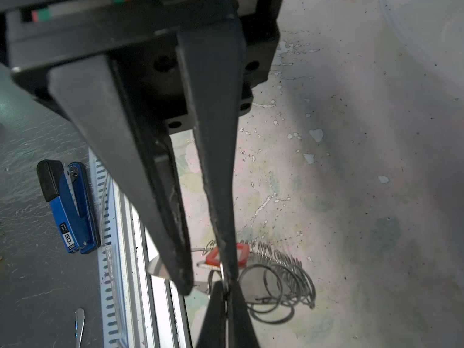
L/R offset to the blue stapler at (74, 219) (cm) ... 24.1 left
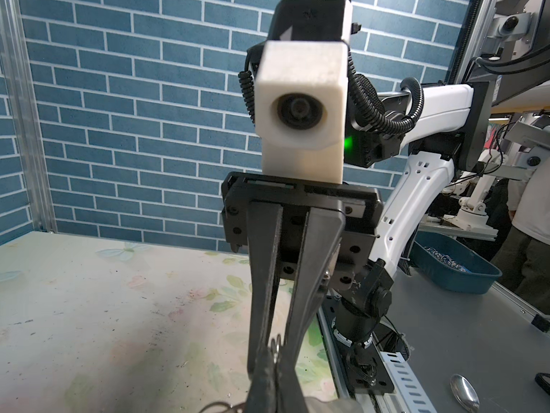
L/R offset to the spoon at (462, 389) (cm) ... 28.1 right
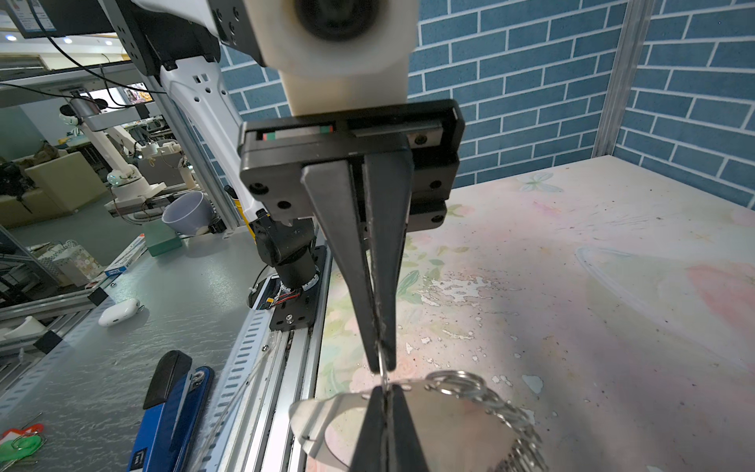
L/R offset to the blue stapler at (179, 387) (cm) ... 24.4 left
